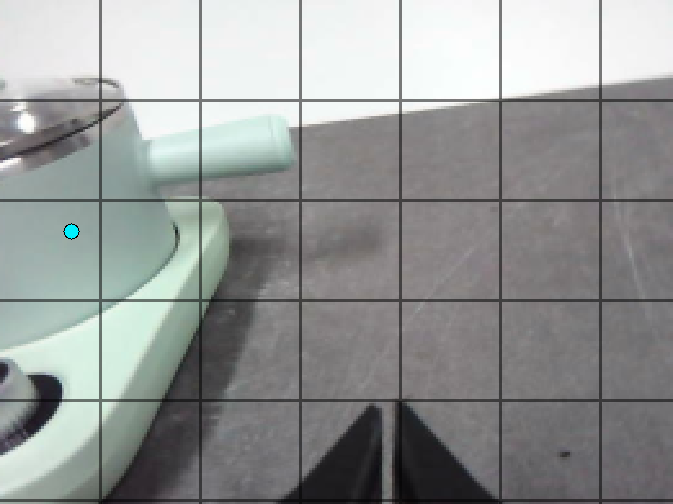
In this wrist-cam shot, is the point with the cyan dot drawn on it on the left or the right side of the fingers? left
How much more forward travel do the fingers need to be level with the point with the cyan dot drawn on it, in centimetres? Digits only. 15.7
